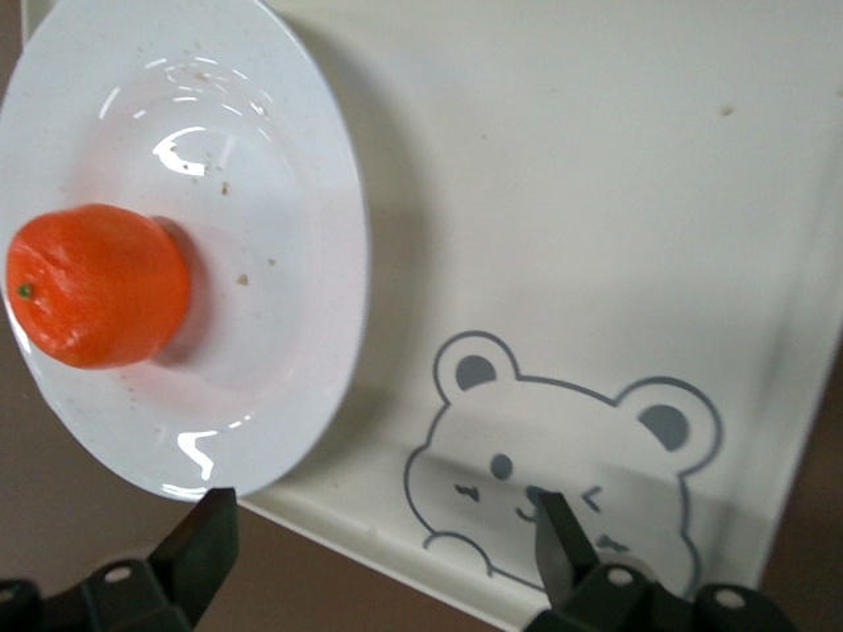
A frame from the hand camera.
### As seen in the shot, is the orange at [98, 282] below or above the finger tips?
above

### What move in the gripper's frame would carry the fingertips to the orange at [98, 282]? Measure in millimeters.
120 left, then 69 up, then 49 forward

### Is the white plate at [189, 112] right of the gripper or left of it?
left

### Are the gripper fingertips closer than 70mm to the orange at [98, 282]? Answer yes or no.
no

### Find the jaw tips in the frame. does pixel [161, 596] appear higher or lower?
lower

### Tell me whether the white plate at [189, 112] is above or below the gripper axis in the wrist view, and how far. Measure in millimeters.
144 up

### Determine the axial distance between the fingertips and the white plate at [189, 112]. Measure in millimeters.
81

